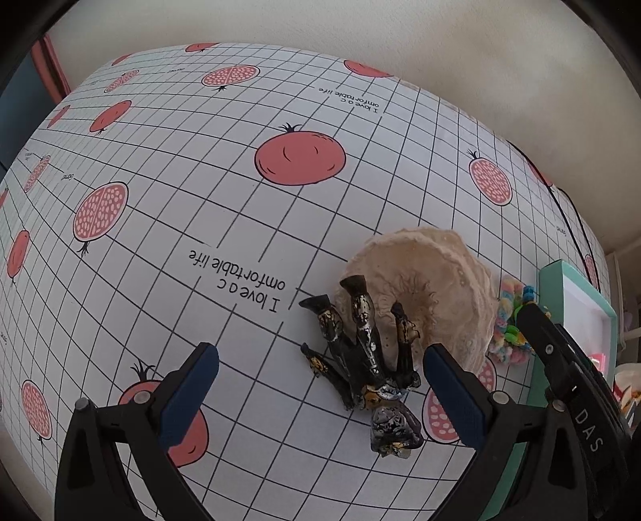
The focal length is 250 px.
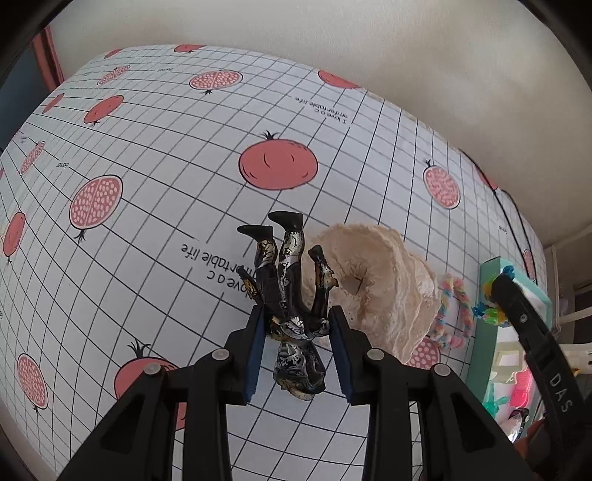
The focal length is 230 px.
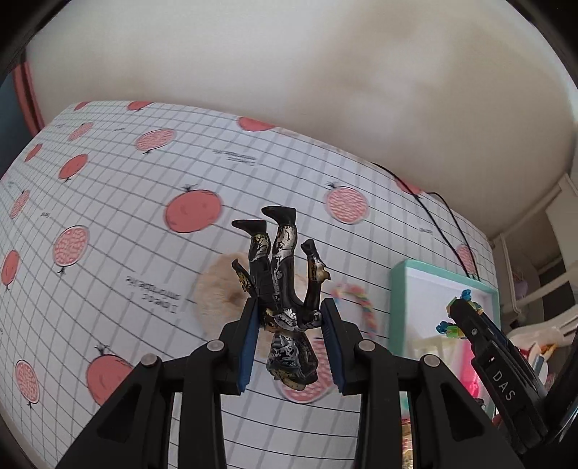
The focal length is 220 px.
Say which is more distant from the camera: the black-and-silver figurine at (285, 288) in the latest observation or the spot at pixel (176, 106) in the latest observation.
The spot at pixel (176, 106) in the latest observation
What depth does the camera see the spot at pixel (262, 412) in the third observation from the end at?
About 4.8 in
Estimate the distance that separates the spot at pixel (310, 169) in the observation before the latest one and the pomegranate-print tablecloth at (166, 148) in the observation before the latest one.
About 5.6 in
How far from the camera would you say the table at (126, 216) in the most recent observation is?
About 8.6 in
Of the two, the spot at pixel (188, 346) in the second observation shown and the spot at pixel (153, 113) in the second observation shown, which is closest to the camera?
The spot at pixel (188, 346) in the second observation shown
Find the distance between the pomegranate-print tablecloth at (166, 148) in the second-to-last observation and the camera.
About 7.0 in
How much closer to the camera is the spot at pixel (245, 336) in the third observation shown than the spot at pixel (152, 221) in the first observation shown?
2.6 in
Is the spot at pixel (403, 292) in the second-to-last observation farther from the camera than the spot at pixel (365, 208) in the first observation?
No
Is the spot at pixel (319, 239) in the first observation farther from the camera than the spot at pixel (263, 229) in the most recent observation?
Yes
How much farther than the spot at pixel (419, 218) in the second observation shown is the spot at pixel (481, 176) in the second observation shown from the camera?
About 2.4 in
